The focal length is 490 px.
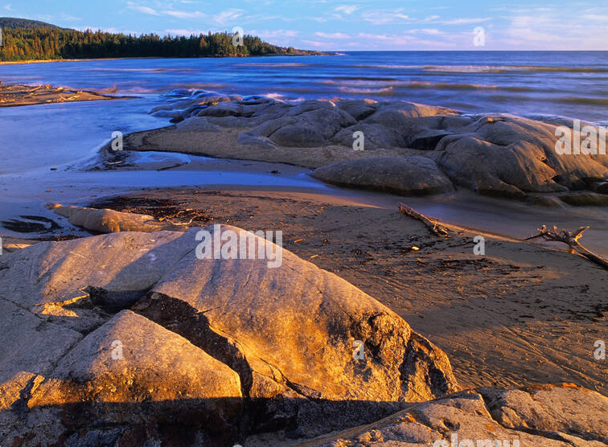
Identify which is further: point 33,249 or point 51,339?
point 33,249

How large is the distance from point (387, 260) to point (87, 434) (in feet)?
18.0

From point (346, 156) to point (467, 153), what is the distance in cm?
345

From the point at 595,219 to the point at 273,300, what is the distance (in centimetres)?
924

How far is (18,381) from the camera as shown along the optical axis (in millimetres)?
2787

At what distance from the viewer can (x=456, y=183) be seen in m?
13.0

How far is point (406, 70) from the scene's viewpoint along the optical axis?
67.3m

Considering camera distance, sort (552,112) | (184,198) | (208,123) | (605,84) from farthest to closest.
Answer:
(605,84), (552,112), (208,123), (184,198)

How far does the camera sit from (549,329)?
5.60 metres

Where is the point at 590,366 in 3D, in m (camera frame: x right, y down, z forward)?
(2.70, 1.39, 4.92)

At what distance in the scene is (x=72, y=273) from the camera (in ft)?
13.7

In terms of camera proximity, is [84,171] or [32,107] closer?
[84,171]

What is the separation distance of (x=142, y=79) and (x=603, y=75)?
4363 centimetres

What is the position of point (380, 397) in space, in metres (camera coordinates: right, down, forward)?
(0.55, 1.28, 3.53)

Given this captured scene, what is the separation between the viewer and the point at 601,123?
17.9 meters

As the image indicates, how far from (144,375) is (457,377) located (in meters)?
2.95

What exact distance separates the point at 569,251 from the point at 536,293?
1.86 m

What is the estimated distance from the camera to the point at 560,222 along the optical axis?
34.7ft

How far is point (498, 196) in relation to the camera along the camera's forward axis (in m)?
12.4

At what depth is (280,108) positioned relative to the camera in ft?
75.6

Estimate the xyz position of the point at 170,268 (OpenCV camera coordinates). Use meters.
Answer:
(-1.25, 0.41, 4.36)

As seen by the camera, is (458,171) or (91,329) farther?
(458,171)

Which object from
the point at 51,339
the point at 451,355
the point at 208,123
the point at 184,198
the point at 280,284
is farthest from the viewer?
the point at 208,123
